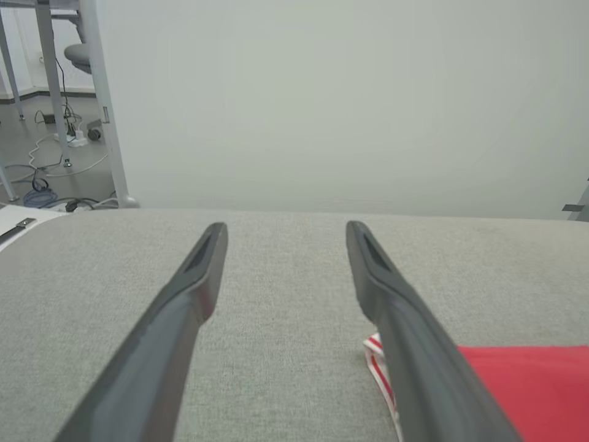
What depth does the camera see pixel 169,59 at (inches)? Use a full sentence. Along the camera's viewing axis, pixel 169,59 is 21.4 inches out.
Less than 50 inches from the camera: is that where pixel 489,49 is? Yes
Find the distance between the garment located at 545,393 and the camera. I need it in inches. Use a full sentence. Relative to the camera, the garment located at 545,393 sits at a depth of 9.5 inches.
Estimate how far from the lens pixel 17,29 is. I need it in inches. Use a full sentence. The distance between the lens and pixel 17,29 is 83.8 inches.
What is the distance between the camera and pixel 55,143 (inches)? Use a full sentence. Pixel 55,143 appears at a camera distance of 63.1 inches.
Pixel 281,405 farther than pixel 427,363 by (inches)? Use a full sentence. The depth of pixel 281,405 minus the depth of pixel 427,363 comes out to 6.6 inches.
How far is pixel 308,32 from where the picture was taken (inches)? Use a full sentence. Pixel 308,32 is at a depth of 21.3 inches.
